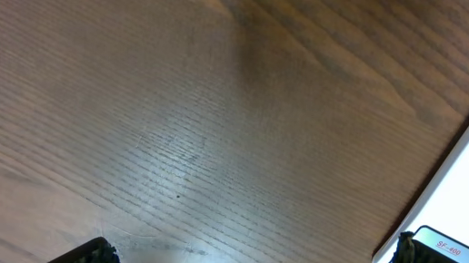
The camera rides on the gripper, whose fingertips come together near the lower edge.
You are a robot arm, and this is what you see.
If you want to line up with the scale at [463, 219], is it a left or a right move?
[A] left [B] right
[B] right
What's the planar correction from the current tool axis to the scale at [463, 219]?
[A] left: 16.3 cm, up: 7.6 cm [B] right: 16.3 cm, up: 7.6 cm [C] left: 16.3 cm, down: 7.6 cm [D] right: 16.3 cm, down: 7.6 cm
[D] right: 16.3 cm, down: 7.6 cm
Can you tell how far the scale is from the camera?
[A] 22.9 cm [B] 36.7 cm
[A] 22.9 cm
